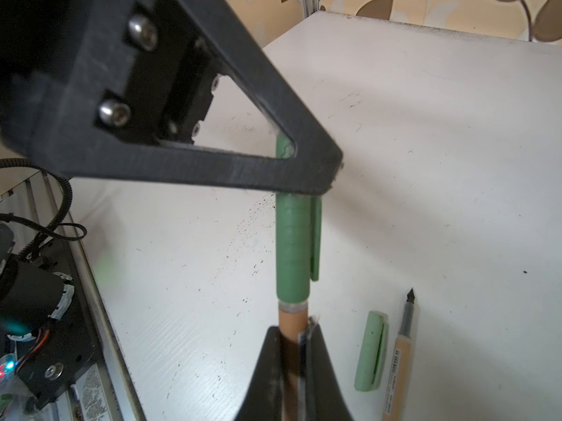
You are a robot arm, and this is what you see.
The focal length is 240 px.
For this image, determine the depth of point 478,62. Tell me briefly.
The depth of point 478,62 is 36.8 cm.

Say which is nearer to the lens: point 463,383 or point 159,110. Answer in a sentence.
When point 463,383 and point 159,110 are compared by distance to the camera, the closer is point 159,110.

I'm trying to figure out if point 333,359 or point 297,222 is closer to the camera. Which? Answer in a sentence.
Comparing how far point 333,359 and point 297,222 are from the camera, the nearer is point 297,222.

